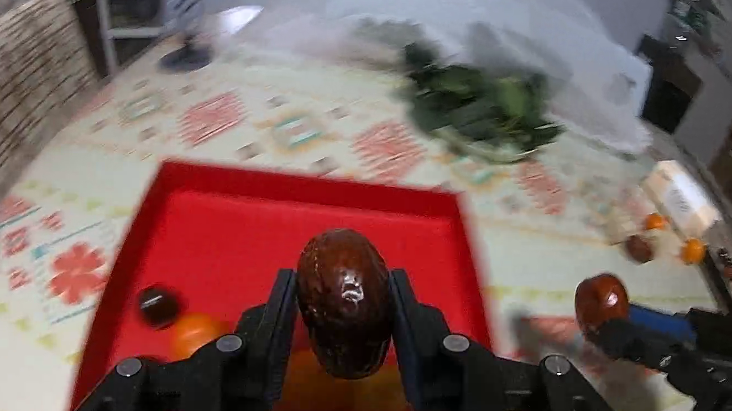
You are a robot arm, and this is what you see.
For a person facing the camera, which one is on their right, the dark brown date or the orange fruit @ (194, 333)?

The orange fruit.

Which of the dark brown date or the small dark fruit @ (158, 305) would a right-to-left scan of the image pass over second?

The small dark fruit.

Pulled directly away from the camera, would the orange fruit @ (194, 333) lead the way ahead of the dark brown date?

Yes.

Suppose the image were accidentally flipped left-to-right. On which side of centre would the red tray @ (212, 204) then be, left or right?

Right.

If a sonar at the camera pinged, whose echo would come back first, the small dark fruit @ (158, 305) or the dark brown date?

The dark brown date.

